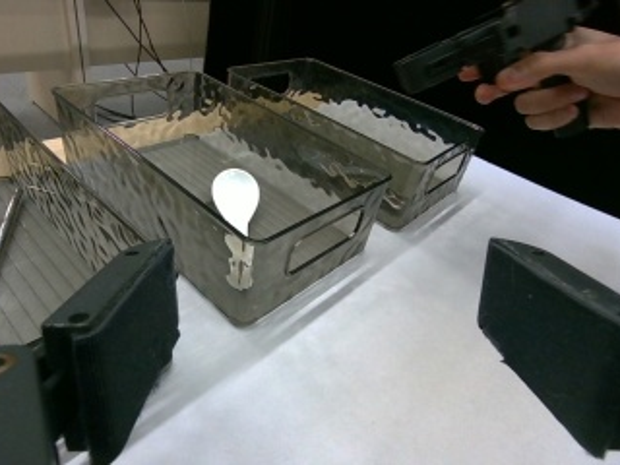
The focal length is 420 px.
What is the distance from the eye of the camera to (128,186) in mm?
311

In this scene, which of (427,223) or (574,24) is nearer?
(574,24)

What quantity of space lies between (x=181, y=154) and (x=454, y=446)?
0.368 meters

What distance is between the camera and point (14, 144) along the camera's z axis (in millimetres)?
316

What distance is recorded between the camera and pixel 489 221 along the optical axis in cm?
46.1

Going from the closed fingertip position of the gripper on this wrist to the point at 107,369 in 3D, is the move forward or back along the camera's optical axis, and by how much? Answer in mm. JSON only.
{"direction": "back", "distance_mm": 46}

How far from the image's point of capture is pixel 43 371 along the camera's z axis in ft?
0.215

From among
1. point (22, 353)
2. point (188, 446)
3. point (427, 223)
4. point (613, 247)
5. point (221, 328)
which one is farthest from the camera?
point (613, 247)

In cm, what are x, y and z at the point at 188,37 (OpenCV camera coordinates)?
(-50.8, -81.6, 173.1)

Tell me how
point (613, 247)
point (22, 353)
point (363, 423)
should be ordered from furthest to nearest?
point (613, 247) → point (363, 423) → point (22, 353)

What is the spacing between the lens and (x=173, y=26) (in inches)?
65.47

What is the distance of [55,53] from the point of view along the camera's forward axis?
57.12 inches

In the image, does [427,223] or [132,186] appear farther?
[427,223]

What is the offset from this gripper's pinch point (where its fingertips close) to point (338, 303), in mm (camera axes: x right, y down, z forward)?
(15, 47, 205)

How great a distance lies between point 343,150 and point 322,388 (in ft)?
0.639

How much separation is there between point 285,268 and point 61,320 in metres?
0.213

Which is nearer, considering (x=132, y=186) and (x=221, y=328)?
(x=221, y=328)

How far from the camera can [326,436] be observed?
0.761 ft

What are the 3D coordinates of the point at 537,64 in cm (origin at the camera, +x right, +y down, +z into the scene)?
(16.4, -12.1, 30.6)

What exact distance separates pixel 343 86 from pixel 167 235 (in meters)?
0.360

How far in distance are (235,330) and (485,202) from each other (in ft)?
1.155

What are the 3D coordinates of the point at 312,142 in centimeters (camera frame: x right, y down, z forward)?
(0.2, -8.1, 37.7)

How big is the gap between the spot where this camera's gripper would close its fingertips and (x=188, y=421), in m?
0.162

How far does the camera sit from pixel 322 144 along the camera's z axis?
1.212 feet

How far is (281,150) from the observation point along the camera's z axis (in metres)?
0.405

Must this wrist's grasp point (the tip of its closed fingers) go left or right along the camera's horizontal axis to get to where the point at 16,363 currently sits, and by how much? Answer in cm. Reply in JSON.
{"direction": "left", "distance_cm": 5.0}
